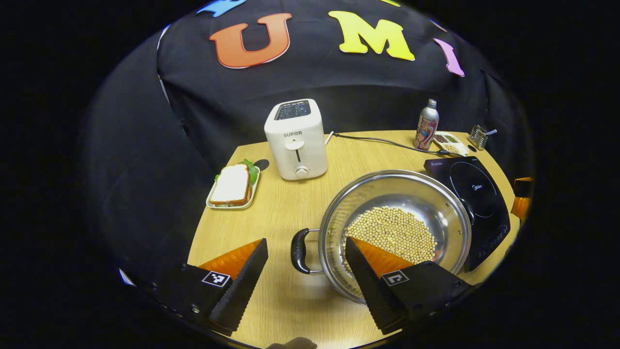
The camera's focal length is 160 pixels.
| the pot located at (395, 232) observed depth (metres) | 0.23 |
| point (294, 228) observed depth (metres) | 0.29 |
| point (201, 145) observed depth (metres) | 0.56 |
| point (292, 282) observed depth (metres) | 0.21 |
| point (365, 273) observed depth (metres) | 0.08 |
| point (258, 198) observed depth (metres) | 0.35 |
